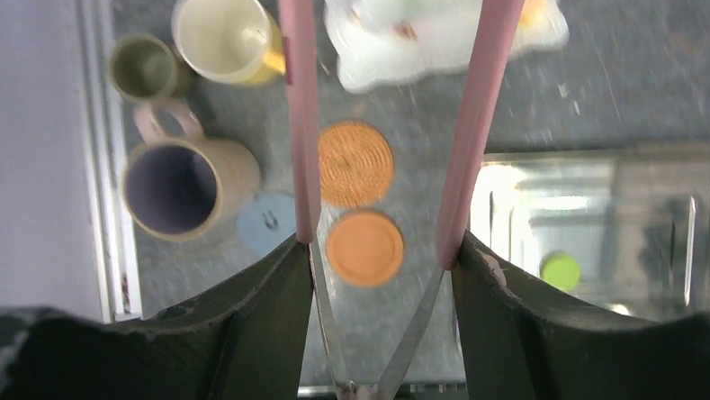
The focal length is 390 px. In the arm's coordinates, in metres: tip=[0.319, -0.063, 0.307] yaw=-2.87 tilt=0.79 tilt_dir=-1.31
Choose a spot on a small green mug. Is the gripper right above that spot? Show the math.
Small green mug: pixel (149, 71)
Spot straight below the gripper: (383, 176)
Gap right in the picture ≈ -0.248 m
Gap up in the picture ≈ 0.117 m
Picture right, in the arm's axes = (cos(yaw), sin(yaw)) = (cos(-2.87), sin(-2.87)) = (-0.963, -0.268)
Picture up, in the arm's axes = (-sin(yaw), cos(yaw)) = (0.268, -0.963)
Move = gap right × picture right + gap up × picture up = -0.248 × (-0.963, -0.268) + 0.117 × (0.268, -0.963) = (0.270, -0.046) m
Goal = tip + move = (0.319, -0.063) + (0.270, -0.046) = (0.589, -0.109) m
Distance to move = √(0.270² + (-0.046)²) = 0.274 m
Lined up (within 0.02 m)? 0.274 ≥ 0.02, so no
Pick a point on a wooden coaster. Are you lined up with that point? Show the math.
Wooden coaster: pixel (354, 148)
Spot straight below the gripper: (383, 176)
Gap right in the picture ≈ -0.032 m
Gap up in the picture ≈ 0.033 m
Picture right, in the arm's axes = (cos(yaw), sin(yaw)) = (cos(-2.87), sin(-2.87)) = (-0.963, -0.268)
Picture up, in the arm's axes = (-sin(yaw), cos(yaw)) = (0.268, -0.963)
Move = gap right × picture right + gap up × picture up = -0.032 × (-0.963, -0.268) + 0.033 × (0.268, -0.963) = (0.040, -0.023) m
Goal = tip + move = (0.319, -0.063) + (0.040, -0.023) = (0.359, -0.086) m
Distance to move = √(0.040² + (-0.023)²) = 0.046 m
Lined up (within 0.02 m)? 0.046 ≥ 0.02, so no
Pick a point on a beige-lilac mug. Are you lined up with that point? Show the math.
Beige-lilac mug: pixel (192, 174)
Spot straight below the gripper: (383, 176)
Gap right in the picture ≈ -0.201 m
Gap up in the picture ≈ 0.007 m
Picture right, in the arm's axes = (cos(yaw), sin(yaw)) = (cos(-2.87), sin(-2.87)) = (-0.963, -0.268)
Picture up, in the arm's axes = (-sin(yaw), cos(yaw)) = (0.268, -0.963)
Move = gap right × picture right + gap up × picture up = -0.201 × (-0.963, -0.268) + 0.007 × (0.268, -0.963) = (0.195, 0.047) m
Goal = tip + move = (0.319, -0.063) + (0.195, 0.047) = (0.514, -0.016) m
Distance to move = √(0.195² + 0.047²) = 0.201 m
Lined up (within 0.02 m)? 0.201 ≥ 0.02, so no
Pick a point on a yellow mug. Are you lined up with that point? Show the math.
Yellow mug: pixel (226, 32)
Spot straight below the gripper: (383, 176)
Gap right in the picture ≈ -0.153 m
Gap up in the picture ≈ 0.147 m
Picture right, in the arm's axes = (cos(yaw), sin(yaw)) = (cos(-2.87), sin(-2.87)) = (-0.963, -0.268)
Picture up, in the arm's axes = (-sin(yaw), cos(yaw)) = (0.268, -0.963)
Move = gap right × picture right + gap up × picture up = -0.153 × (-0.963, -0.268) + 0.147 × (0.268, -0.963) = (0.187, -0.101) m
Goal = tip + move = (0.319, -0.063) + (0.187, -0.101) = (0.506, -0.164) m
Distance to move = √(0.187² + (-0.101)²) = 0.213 m
Lined up (within 0.02 m)? 0.213 ≥ 0.02, so no
